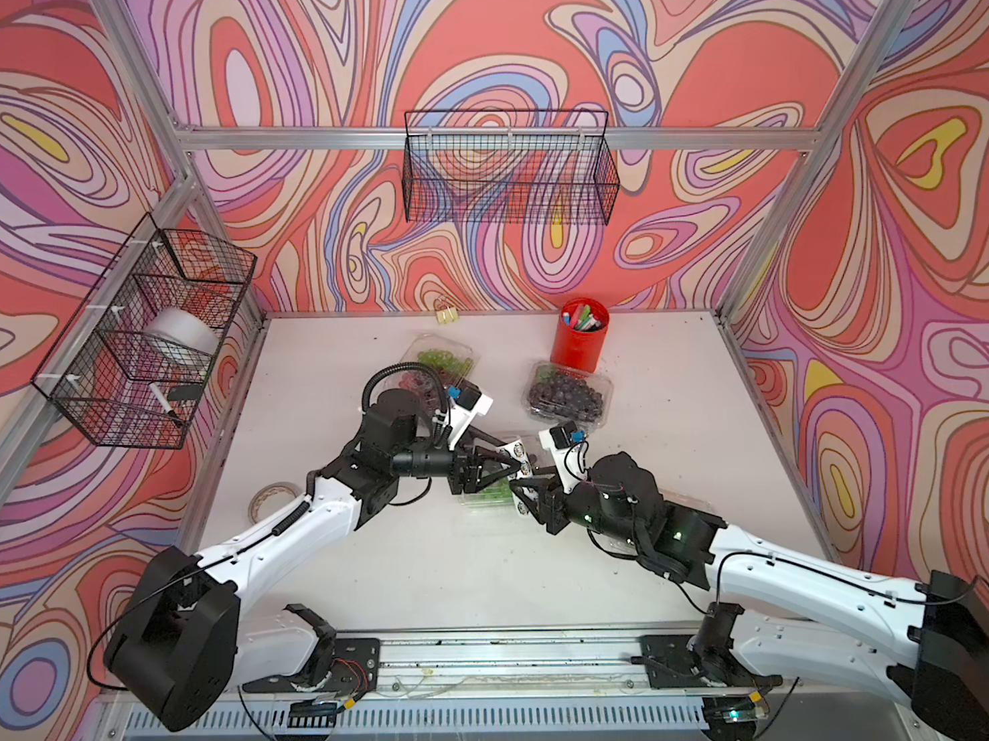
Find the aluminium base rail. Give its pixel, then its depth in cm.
(552, 661), 76.5 cm
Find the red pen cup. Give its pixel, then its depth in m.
(581, 324), 1.069 m
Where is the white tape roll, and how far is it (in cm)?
(181, 327), 75.0 cm
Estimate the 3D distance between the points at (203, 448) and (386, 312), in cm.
51.8
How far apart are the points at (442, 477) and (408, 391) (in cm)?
13.5
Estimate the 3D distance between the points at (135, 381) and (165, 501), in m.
0.263
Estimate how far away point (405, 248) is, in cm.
111.9
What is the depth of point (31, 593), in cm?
62.4
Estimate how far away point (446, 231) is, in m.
1.099
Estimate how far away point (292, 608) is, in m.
0.665
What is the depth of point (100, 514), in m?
0.747
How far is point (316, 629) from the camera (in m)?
0.644
